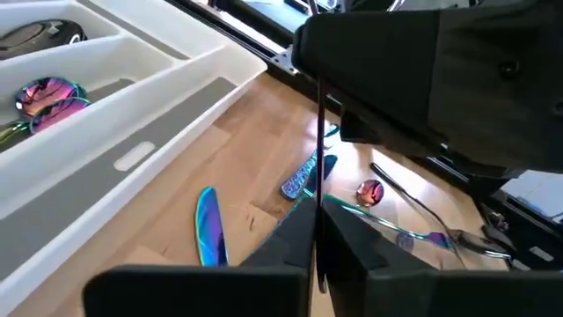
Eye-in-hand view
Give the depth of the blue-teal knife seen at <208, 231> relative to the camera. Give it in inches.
8.3 in
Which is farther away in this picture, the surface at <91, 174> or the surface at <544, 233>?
the surface at <544, 233>
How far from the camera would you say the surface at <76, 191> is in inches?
7.3 in
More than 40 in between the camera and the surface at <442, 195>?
nope
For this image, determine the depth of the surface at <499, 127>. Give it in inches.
3.3 in
